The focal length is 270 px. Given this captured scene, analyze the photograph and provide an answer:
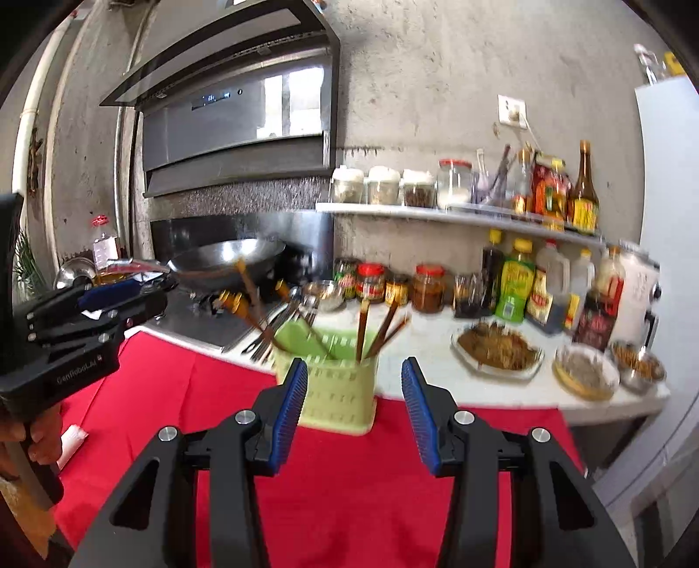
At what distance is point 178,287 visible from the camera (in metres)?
0.86

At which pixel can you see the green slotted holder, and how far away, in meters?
[341, 393], 0.338 meters

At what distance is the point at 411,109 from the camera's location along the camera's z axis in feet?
2.00

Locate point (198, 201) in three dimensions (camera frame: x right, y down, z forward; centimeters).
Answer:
(-60.5, -38.3, 88.4)

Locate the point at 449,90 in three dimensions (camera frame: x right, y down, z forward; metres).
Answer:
(0.275, -0.591, 0.556)

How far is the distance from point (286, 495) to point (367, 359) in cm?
20.4

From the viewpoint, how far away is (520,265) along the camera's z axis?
635 mm

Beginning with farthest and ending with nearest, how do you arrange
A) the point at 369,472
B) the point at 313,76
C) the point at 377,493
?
1. the point at 313,76
2. the point at 369,472
3. the point at 377,493

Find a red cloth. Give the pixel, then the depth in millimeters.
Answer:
(349, 480), 286 millimeters

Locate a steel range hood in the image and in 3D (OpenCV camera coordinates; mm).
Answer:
(236, 126), at (-379, -558, 683)

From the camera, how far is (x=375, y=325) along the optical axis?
26.90 inches

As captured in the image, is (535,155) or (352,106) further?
(352,106)

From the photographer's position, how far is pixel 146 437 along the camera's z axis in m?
0.29

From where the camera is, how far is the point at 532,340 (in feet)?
1.96

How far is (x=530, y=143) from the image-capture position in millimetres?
552

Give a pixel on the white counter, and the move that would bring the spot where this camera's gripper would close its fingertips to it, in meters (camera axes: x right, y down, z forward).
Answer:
(427, 341), offset (0.176, 0.065, 0.484)

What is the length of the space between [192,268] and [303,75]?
0.68 metres

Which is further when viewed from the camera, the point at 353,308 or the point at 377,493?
the point at 353,308

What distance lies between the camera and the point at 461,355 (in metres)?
0.55

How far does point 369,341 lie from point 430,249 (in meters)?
0.47

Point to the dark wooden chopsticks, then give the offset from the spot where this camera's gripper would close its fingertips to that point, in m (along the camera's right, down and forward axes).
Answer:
[362, 328], offset (0.008, -0.008, 0.132)

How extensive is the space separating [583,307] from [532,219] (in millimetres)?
281
